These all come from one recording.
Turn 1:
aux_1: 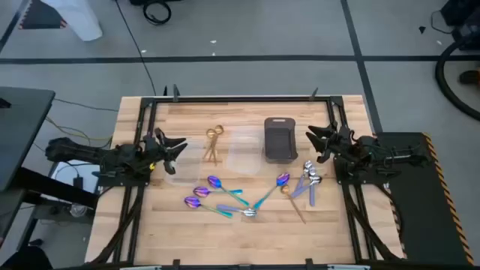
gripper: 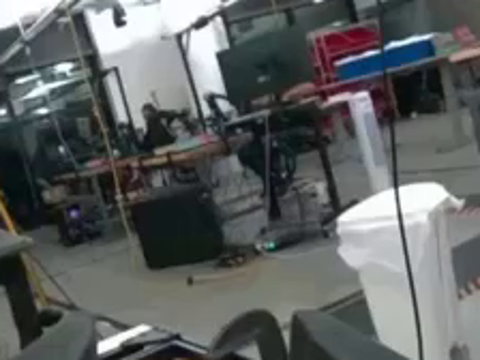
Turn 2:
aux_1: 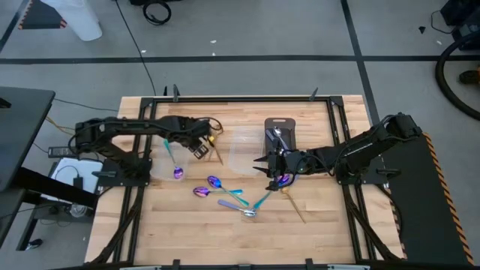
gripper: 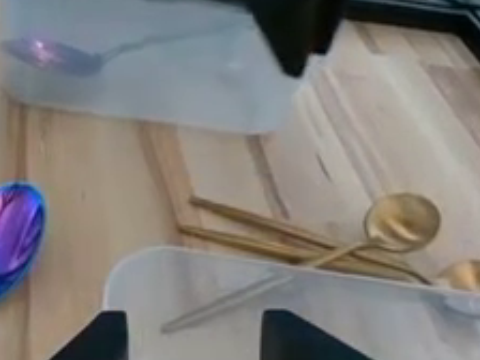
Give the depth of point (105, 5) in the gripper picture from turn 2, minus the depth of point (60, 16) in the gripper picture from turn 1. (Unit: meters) -5.07 metres
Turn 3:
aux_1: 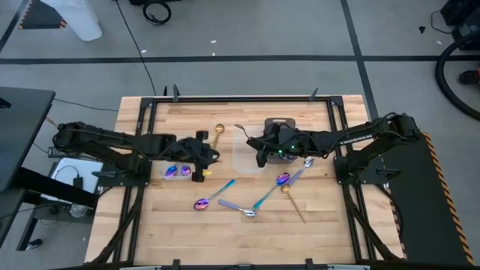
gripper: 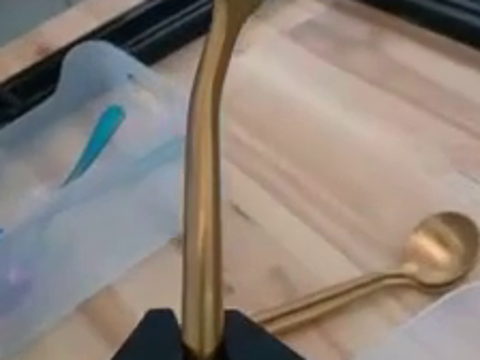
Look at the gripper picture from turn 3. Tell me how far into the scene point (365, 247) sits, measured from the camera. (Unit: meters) 0.39 metres
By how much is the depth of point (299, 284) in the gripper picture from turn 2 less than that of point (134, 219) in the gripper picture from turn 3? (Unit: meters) 0.06 metres
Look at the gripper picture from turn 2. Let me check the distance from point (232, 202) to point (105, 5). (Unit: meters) 0.13 metres
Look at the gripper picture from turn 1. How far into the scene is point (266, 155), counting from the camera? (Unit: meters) 5.06 metres
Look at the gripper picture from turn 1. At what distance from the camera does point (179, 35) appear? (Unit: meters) 5.71 metres
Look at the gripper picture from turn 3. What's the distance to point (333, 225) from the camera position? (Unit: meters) 0.41 metres
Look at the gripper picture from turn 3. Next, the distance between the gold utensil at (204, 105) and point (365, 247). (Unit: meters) 0.31 metres
